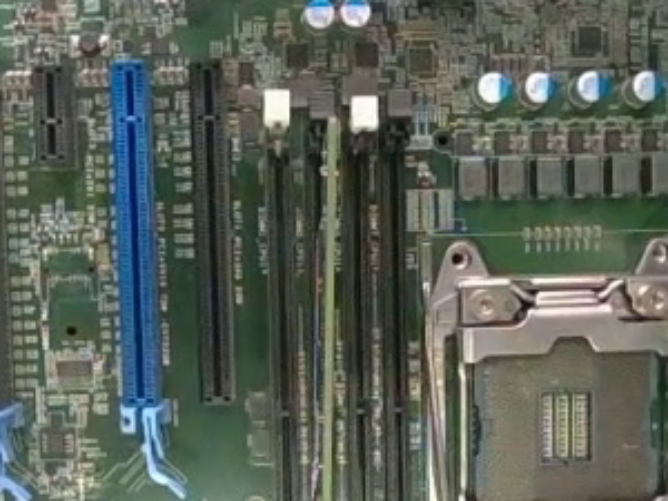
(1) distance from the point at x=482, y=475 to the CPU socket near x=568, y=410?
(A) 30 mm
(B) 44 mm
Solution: A
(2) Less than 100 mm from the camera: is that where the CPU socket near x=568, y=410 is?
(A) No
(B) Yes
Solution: A
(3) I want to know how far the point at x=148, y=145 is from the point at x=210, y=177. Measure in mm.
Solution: 18 mm
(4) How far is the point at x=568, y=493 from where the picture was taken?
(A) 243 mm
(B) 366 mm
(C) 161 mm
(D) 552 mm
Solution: A
